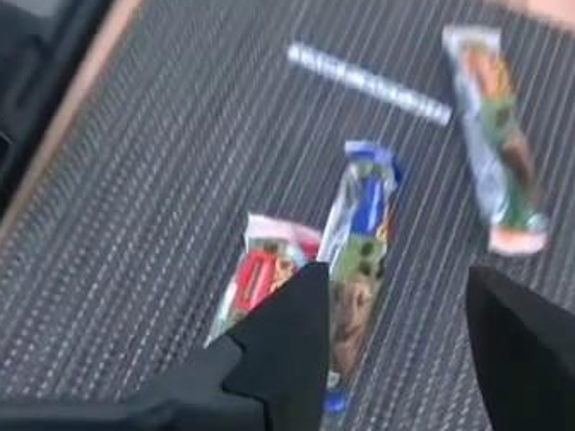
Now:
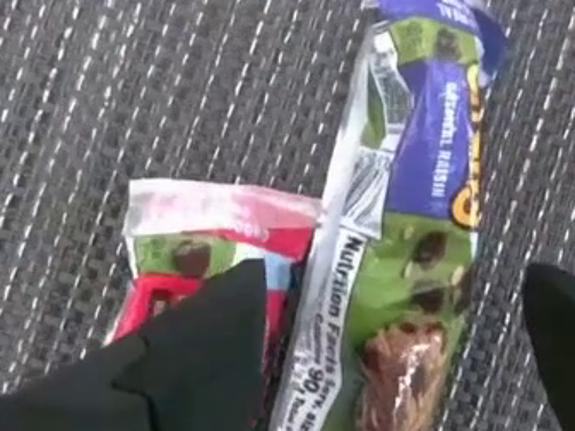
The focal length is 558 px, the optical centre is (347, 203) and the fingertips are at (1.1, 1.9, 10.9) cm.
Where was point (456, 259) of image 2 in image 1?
[377, 254]
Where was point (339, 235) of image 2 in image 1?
[331, 243]
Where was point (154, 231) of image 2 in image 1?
[257, 236]
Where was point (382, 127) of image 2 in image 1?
[351, 201]
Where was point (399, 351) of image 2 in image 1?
[351, 289]
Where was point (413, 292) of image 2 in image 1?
[359, 266]
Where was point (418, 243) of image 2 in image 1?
[362, 247]
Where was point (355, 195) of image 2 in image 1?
[338, 227]
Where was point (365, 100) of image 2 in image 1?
[345, 190]
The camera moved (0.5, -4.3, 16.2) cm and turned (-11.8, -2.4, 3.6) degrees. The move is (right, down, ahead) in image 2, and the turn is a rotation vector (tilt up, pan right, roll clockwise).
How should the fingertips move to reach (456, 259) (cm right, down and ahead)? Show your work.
Match in image 1: (377, 254)
Lens distortion: small
Without the rotation = (377, 254) rotated by (11.8, 2.4, -3.6) degrees = (400, 136)
Shift in y = 136 - 259 = -123 px
Pixels from centre = 136 - 203 = -67 px
Depth = (focal length · move down - pixels from centre · move ahead) / shift = (558 · (-4.3) - (-67) · 16.2) / (-123) = (-2399.4 - (-1085.4)) / (-123) = -1314 / (-123) = 10.7 cm
Right of the camera = (x - centre x) · depth / focal length = (456 - 347) · 10.7 / 558 = 2.1 cm
Down from the camera = (y - centre y) · depth / focal length = (259 - 203) · 10.7 / 558 = 1.1 cm
Offset = (right, down, depth) - fingertips = (2.1, 1.1, 10.7) - (1.1, 1.9, 10.9) = (1.0, -0.8, -0.2) cm
Between the fingers? yes
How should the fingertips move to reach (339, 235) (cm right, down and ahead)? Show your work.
Match in image 1: (331, 243)
Lens distortion: small
Without the rotation = (331, 243) rotated by (11.8, 2.4, -3.6) degrees = (353, 128)
Shift in y = 128 - 235 = -107 px
Pixels from centre = 128 - 203 = -75 px
Depth = (focal length · move down - pixels from centre · move ahead) / shift = (558 · (-4.3) - (-75) · 16.2) / (-107) = (-2399.4 - (-1215)) / (-107) = -1184.4 / (-107) = 11.1 cm
Right of the camera = (x - centre x) · depth / focal length = (339 - 347) · 11.1 / 558 = -0.2 cm
Down from the camera = (y - centre y) · depth / focal length = (235 - 203) · 11.1 / 558 = 0.6 cm
Offset = (right, down, depth) - fingertips = (-0.2, 0.6, 11.1) - (1.1, 1.9, 10.9) = (-1.3, -1.3, 0.2) cm
Between the fingers? maybe
